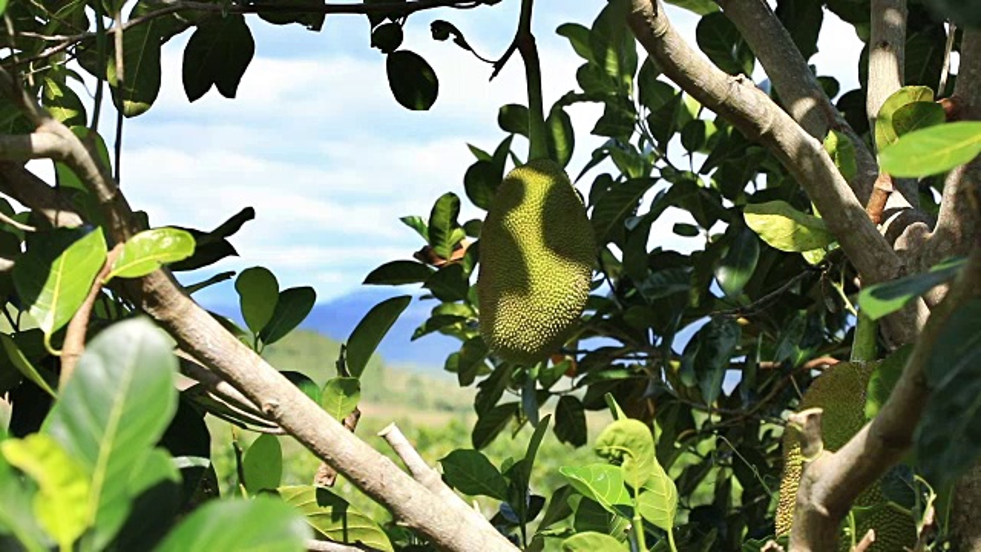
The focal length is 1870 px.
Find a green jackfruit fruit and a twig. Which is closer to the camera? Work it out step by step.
Green jackfruit fruit: pixel (534, 262), depth ≈ 300.8 cm
Twig: pixel (83, 321), depth ≈ 177.2 cm
Comparison: 177.2 < 300.8
Closer: twig
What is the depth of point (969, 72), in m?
2.519
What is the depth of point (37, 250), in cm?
178.2
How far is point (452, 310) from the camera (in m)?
3.972
